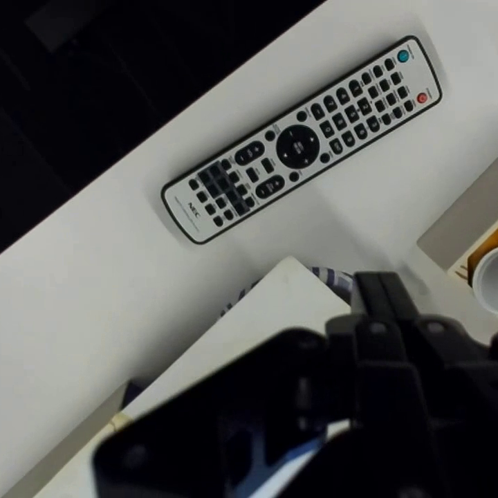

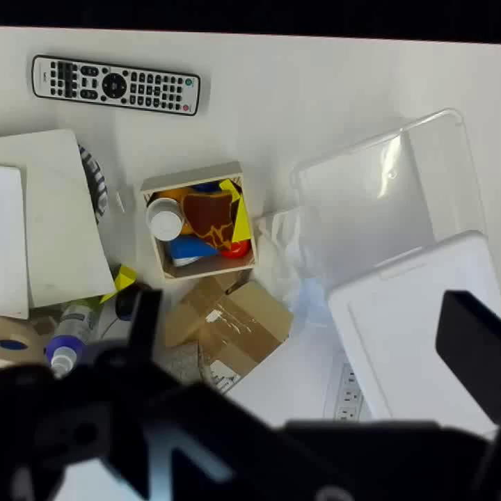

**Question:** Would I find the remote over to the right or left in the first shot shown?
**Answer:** Right

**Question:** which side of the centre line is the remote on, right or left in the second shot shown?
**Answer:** Left

